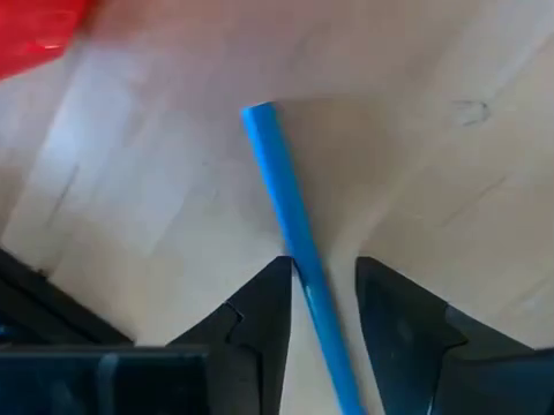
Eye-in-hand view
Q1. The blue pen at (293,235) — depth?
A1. The distance from the camera to the blue pen at (293,235) is 0.105 m.

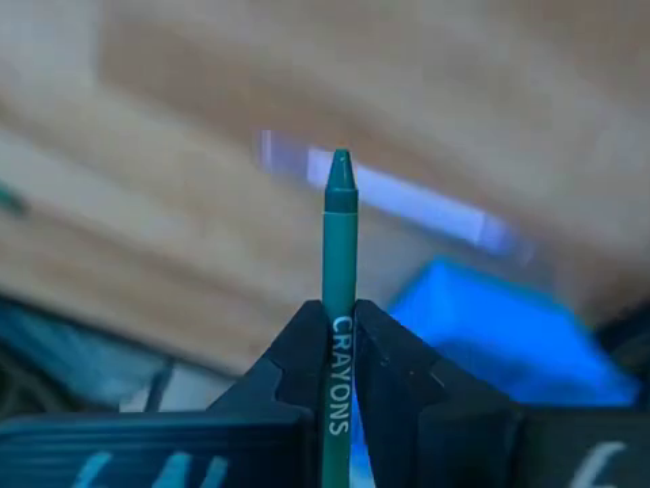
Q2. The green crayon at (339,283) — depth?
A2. The distance from the camera to the green crayon at (339,283) is 0.101 m.

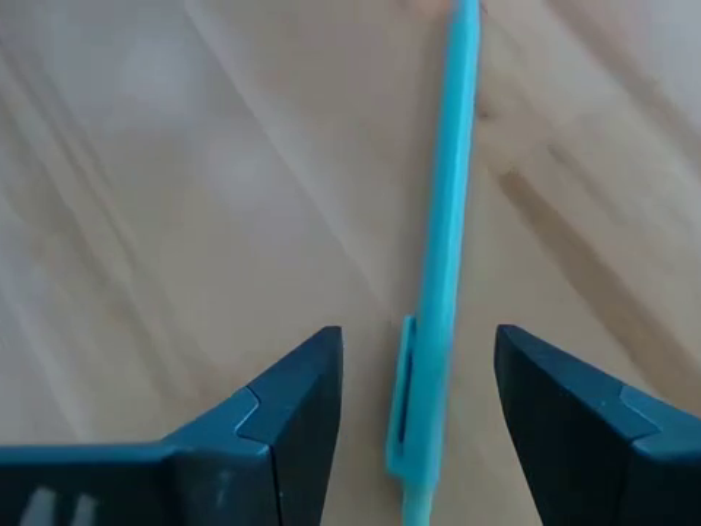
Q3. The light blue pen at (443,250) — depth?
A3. The distance from the camera to the light blue pen at (443,250) is 0.119 m.

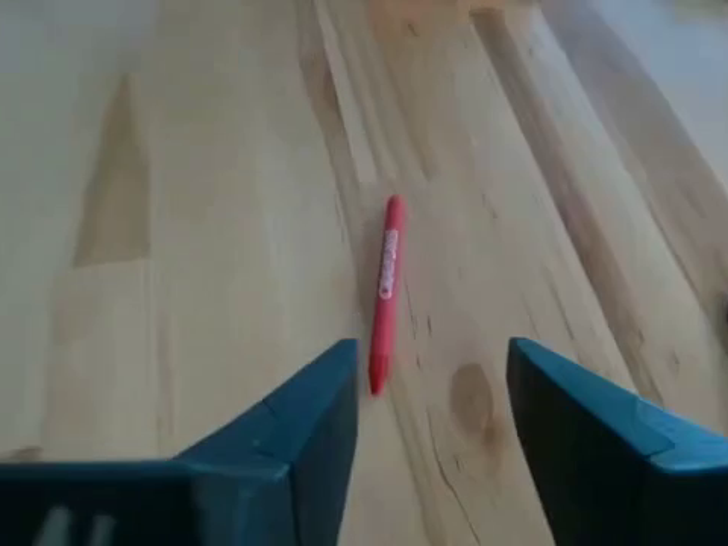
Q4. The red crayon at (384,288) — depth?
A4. The distance from the camera to the red crayon at (384,288) is 0.196 m.

